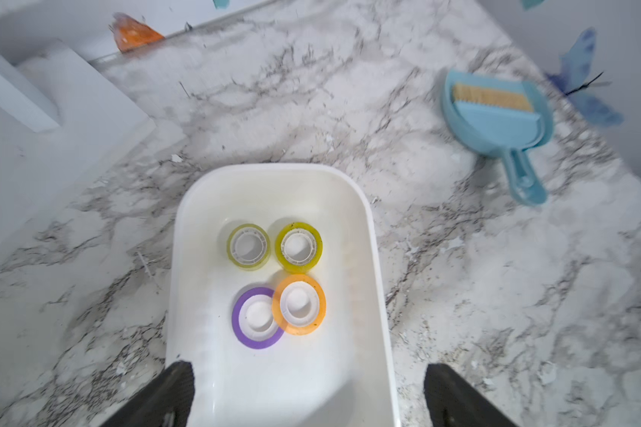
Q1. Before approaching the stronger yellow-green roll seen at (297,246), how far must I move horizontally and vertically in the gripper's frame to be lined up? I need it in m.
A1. The gripper should go 0.010 metres left and 0.041 metres down.

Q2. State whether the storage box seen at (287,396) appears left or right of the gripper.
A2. It's left for the storage box seen at (287,396).

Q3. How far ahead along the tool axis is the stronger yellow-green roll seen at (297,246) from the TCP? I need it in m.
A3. The stronger yellow-green roll seen at (297,246): 0.161 metres.

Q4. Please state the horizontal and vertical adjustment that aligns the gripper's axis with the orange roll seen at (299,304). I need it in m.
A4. To line the gripper up with the orange roll seen at (299,304) in its own frame, it should move 0.008 metres left and 0.082 metres down.

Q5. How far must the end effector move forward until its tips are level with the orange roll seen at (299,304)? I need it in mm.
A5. Something like 127 millimetres.

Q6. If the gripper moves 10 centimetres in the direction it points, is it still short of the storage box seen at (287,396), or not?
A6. no

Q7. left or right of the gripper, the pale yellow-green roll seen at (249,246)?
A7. Left, I think.

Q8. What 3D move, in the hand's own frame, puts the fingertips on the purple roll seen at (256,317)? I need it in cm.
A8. In the end effector's own frame, reaching the purple roll seen at (256,317) takes a move of 4.8 centimetres left, 8.8 centimetres down and 11.7 centimetres forward.

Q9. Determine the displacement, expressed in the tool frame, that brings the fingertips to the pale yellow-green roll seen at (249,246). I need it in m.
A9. Measured from the fingertips in the end effector's frame, the pale yellow-green roll seen at (249,246) lies 0.058 metres left, 0.037 metres down and 0.154 metres forward.

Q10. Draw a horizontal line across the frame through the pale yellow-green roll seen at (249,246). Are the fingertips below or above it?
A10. In the frame, the fingertips are below the pale yellow-green roll seen at (249,246).

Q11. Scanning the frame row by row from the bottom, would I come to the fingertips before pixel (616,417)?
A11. No.

